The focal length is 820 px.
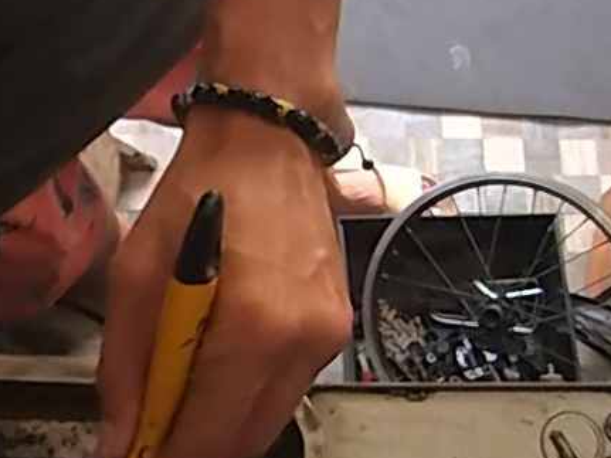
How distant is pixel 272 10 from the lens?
31.1 cm

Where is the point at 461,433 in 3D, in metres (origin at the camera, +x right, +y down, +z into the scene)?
(0.084, 0.110, 0.435)

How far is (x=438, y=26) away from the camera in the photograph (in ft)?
4.892

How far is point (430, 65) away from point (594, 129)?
315 mm

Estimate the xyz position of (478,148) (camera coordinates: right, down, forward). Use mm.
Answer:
(313, -145, 1467)

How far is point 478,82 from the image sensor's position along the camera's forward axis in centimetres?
146.3

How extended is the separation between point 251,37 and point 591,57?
1.337 m

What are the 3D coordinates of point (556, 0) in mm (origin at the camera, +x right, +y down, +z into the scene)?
(466, -422, 1509)

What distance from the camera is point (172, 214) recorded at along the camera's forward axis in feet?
0.947

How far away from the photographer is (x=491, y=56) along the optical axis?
1466 millimetres

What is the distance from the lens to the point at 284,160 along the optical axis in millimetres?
304

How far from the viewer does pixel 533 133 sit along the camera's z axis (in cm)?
146.1

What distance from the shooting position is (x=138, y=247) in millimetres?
291

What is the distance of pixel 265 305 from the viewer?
0.876ft
